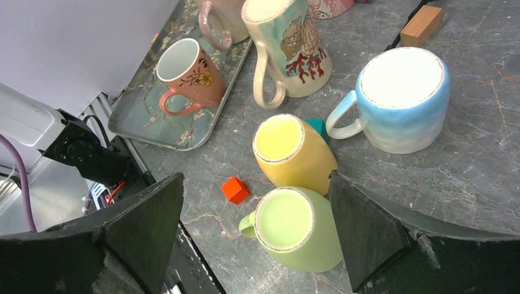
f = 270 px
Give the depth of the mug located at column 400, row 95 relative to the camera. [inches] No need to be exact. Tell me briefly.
The camera is separated from the mug located at column 400, row 95 by 10 in.
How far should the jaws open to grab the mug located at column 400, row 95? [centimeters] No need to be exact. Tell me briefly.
The width across the mug located at column 400, row 95 works out to 9 cm.
